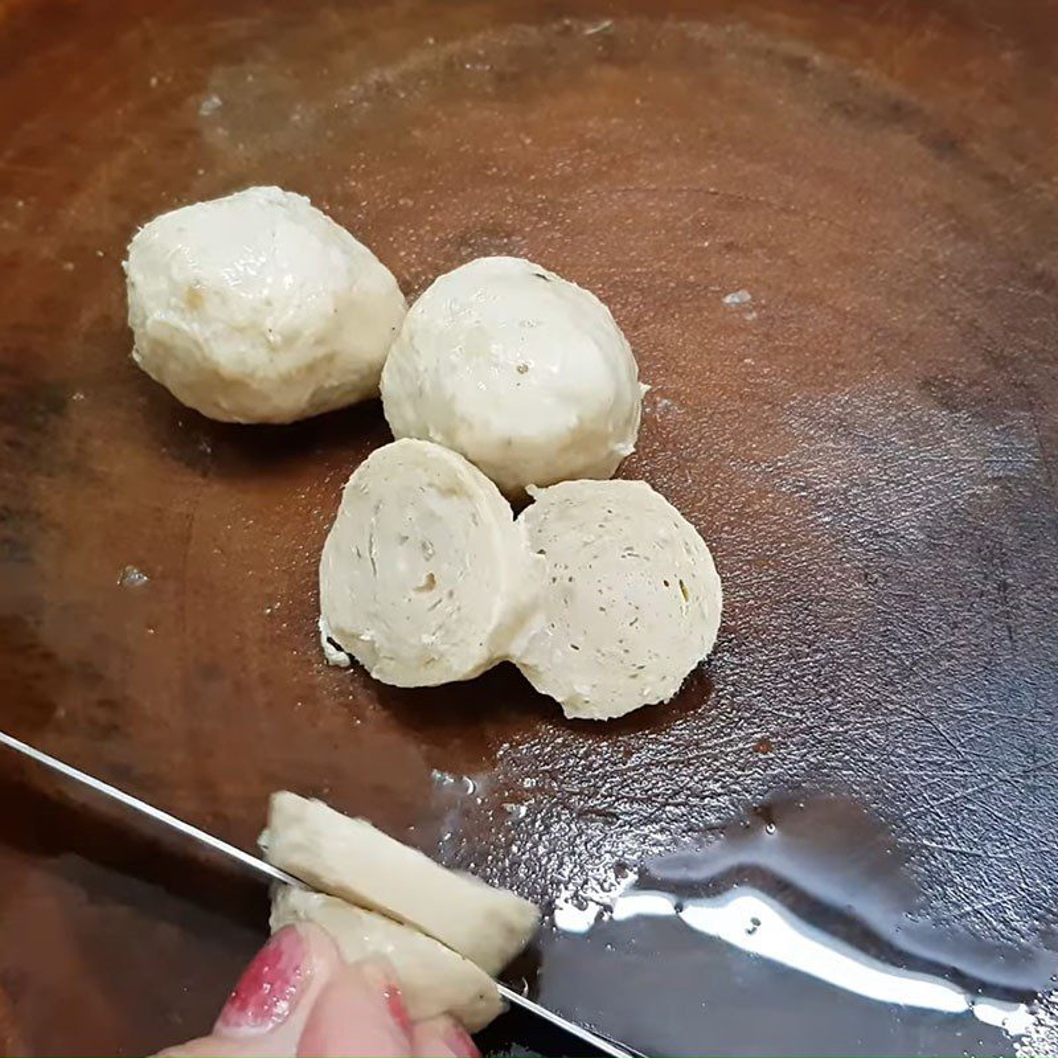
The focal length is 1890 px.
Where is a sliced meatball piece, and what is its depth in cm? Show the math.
Position in the image: (397, 881)
Edge pixels: (270, 820), (527, 942)
Span in the image = √((527 − 270)² + (942 − 820)²) = 284 px
Real span ≈ 3.2 cm
Depth = focal length × real span ÷ span in the image = 1890 × 3.2 ÷ 284 = 21.3 cm
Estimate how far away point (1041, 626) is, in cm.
24.9
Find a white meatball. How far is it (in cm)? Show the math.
Position in the image: (259, 307)
Edge pixels: (127, 275), (392, 341)
Span in the image = √((392 − 127)² + (341 − 275)²) = 273 px
Real span ≈ 3.6 cm
Depth = focal length × real span ÷ span in the image = 1890 × 3.6 ÷ 273 = 24.9 cm
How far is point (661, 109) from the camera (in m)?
0.29
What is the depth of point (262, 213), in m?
0.25
